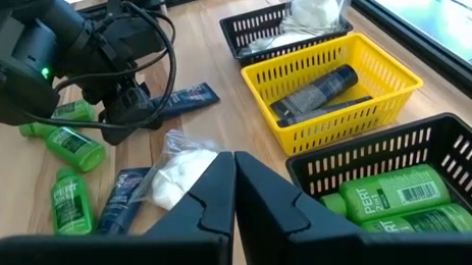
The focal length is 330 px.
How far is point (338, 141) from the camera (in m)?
0.349
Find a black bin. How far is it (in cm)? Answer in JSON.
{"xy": [436, 141], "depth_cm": 29.2}
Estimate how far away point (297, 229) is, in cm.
5.8
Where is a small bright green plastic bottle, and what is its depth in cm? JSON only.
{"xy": [69, 194], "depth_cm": 33.6}
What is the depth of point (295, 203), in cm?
6.9
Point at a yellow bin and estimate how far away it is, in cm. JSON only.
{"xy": [279, 74], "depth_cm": 40.0}
